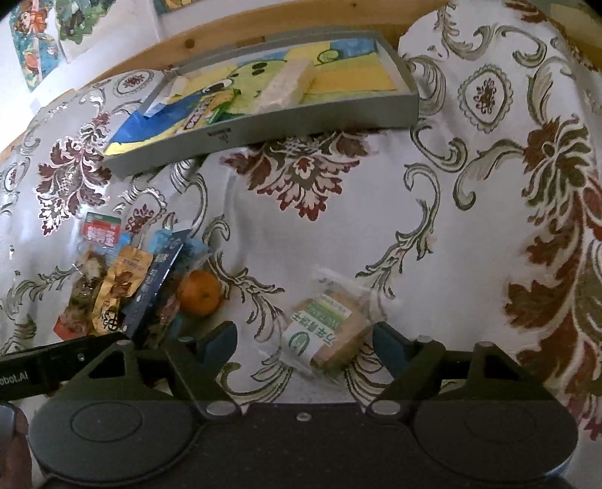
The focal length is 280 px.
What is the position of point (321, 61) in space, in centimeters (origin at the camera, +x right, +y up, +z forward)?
(2.4, 28.6, 33.3)

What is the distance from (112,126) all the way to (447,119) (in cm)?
43.1

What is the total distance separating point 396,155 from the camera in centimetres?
21.4

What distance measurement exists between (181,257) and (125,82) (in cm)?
37.2

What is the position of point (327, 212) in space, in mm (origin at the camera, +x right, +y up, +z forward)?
(18, 36, 214)

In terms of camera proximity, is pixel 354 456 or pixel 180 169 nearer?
pixel 354 456

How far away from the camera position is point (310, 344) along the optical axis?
0.494ft

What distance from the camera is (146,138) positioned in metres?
0.311

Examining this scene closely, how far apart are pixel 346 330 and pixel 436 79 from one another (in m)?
0.259

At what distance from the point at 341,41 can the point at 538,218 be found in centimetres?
38.9

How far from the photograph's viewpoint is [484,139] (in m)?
0.177

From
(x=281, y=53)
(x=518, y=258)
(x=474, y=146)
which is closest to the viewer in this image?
(x=518, y=258)

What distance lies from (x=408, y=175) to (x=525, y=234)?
0.353ft

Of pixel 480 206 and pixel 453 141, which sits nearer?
pixel 480 206

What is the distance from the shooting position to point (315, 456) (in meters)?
0.042

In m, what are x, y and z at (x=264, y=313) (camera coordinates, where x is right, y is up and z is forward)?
(-0.029, -0.039, 0.200)

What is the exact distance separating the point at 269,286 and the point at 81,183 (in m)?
0.313

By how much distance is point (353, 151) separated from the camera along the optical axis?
0.220m

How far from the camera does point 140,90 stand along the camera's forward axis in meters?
0.333

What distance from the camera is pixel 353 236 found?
0.206m

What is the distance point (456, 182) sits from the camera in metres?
0.197

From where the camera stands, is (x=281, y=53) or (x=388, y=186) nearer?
(x=388, y=186)

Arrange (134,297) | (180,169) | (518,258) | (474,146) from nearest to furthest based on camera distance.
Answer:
(518,258), (474,146), (134,297), (180,169)
